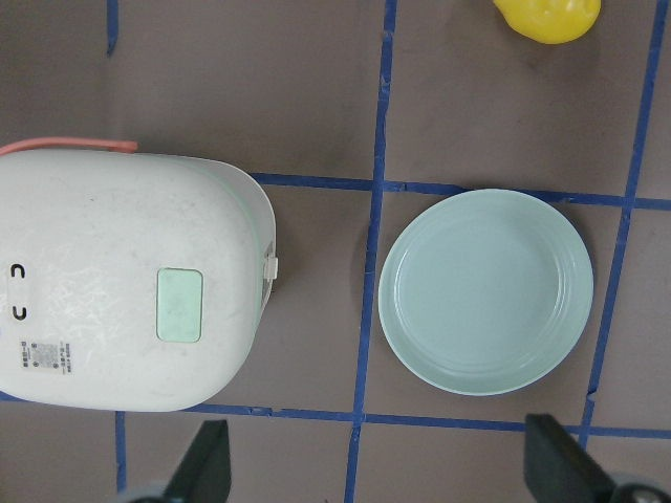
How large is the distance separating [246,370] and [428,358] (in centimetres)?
18.3

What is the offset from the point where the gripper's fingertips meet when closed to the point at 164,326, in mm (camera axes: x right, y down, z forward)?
(-116, -14, 128)

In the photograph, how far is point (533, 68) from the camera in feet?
1.426

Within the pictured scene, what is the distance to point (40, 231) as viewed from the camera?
0.904ft

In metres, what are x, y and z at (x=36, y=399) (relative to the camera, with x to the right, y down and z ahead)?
(-0.194, 0.096, 0.306)

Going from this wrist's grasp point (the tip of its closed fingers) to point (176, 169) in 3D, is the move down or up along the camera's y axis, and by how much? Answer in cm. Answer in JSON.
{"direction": "up", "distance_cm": 10.6}

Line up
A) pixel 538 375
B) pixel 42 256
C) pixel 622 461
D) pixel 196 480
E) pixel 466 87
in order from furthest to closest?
pixel 622 461, pixel 538 375, pixel 466 87, pixel 42 256, pixel 196 480

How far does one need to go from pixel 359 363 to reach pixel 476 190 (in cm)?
20.6

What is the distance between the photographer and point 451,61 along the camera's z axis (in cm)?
43.3

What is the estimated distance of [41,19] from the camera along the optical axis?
426mm

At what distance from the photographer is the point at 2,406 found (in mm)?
501

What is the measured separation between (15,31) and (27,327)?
297mm

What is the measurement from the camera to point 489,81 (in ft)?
1.433

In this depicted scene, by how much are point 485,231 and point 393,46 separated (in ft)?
0.617

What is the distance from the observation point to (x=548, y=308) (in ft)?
1.548

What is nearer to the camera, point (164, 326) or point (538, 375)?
point (164, 326)

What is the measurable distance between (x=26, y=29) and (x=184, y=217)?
30.0 centimetres

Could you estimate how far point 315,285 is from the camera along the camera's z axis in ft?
1.562

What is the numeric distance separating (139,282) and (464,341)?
1.042ft

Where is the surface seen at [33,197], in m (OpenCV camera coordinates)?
(-0.175, -0.029, 0.274)

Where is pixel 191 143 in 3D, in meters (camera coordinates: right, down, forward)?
(-0.139, -0.097, 0.448)

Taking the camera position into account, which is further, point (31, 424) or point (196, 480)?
point (31, 424)

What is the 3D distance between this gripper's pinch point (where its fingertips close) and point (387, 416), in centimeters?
36.5

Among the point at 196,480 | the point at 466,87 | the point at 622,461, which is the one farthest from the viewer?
the point at 622,461

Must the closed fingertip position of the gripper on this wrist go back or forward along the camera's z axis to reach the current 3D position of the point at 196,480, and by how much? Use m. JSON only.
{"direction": "back", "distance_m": 0.046}

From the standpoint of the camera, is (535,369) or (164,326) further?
(535,369)

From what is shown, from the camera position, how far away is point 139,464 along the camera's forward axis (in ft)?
1.695
